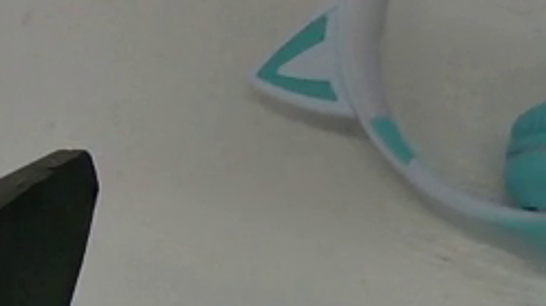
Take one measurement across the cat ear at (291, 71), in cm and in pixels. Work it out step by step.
Actual size ~ 3.5 cm
Opposite edges: (253, 79), (337, 63)
Apparent size = sqrt((337 - 253)**2 + (79 - 63)**2) = 86 px
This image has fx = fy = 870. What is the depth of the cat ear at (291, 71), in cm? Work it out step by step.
Distance from the camera = focal length * actual size / apparent size = 870 * 3.5 / 86 = 35.4 cm
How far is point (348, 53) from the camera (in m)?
0.34
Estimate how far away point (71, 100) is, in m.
0.38
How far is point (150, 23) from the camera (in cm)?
38.6
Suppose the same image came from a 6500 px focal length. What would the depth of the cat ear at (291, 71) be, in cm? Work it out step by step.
Distance from the camera = focal length * actual size / apparent size = 6500 * 3.5 / 86 = 264.5 cm
